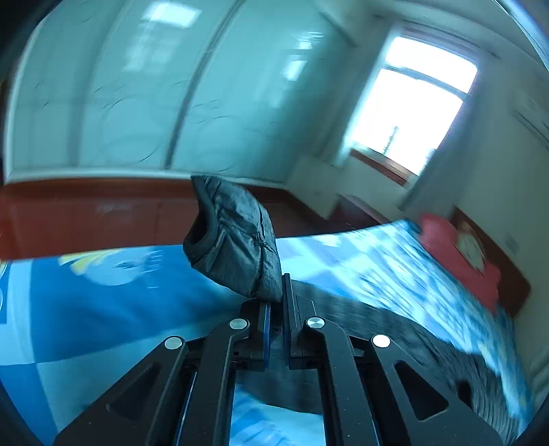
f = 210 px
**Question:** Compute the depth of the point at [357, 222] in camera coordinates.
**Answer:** ~154.0 cm

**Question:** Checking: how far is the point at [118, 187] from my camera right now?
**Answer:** ~123.8 cm

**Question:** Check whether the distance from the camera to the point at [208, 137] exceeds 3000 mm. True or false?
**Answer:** False

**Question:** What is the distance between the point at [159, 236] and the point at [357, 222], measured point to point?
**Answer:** ~143.1 cm

